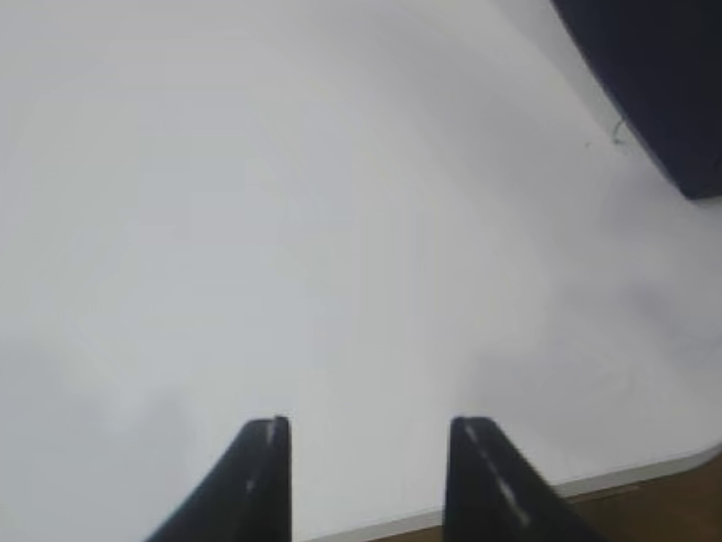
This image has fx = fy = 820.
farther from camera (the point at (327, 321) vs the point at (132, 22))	The point at (132, 22)
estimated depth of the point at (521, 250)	40 cm
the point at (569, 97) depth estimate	46 cm
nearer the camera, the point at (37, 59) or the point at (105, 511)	The point at (105, 511)
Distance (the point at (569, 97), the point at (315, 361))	21 cm
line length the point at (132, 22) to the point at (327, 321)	28 cm
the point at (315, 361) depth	38 cm
